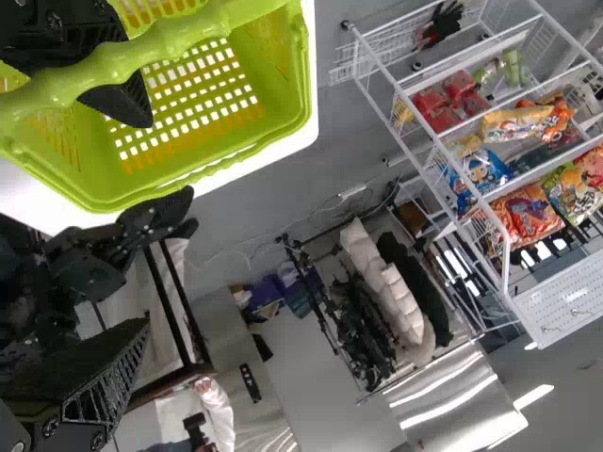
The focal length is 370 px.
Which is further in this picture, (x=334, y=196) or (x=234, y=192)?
(x=334, y=196)

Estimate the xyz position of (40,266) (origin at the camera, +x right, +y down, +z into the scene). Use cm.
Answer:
(-30.6, 5.2, 43.1)

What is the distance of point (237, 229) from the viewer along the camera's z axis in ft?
9.349

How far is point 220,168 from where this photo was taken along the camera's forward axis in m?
0.415

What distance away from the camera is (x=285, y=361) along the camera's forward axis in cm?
467.2

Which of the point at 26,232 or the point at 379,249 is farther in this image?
the point at 379,249

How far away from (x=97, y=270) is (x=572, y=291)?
156.0cm

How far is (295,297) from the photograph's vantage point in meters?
4.180

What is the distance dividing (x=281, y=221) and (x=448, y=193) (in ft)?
5.883

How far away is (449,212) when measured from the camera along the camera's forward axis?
149.1 centimetres

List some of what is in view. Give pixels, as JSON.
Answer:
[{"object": "handle", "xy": [155, 47]}]

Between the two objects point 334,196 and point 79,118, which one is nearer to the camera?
point 79,118

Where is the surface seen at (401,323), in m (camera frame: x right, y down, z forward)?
(0.847, 0.848, 3.097)

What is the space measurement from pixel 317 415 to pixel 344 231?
250.1cm

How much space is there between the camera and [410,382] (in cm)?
333.0

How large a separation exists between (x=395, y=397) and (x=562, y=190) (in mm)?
2548

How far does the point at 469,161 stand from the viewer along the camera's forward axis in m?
1.436

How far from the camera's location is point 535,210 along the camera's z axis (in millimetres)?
1403
